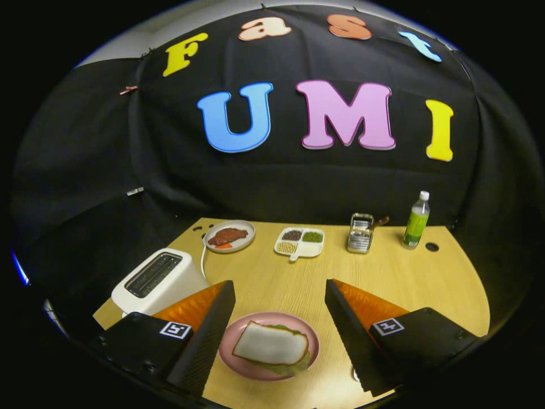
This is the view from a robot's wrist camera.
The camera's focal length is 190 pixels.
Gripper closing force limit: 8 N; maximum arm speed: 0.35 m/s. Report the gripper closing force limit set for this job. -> The gripper closing force limit is 8 N.
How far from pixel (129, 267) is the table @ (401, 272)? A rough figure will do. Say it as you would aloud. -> forty-eight inches
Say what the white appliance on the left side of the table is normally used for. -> It is a toaster, normally used for browning slices of bread.
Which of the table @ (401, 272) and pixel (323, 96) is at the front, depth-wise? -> the table @ (401, 272)
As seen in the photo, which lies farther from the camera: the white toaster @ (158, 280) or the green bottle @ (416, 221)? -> the green bottle
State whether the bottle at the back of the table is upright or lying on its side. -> The bottle is standing upright.
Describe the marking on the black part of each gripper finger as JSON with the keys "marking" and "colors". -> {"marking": "square fiducial tag", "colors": ["black", "white"]}
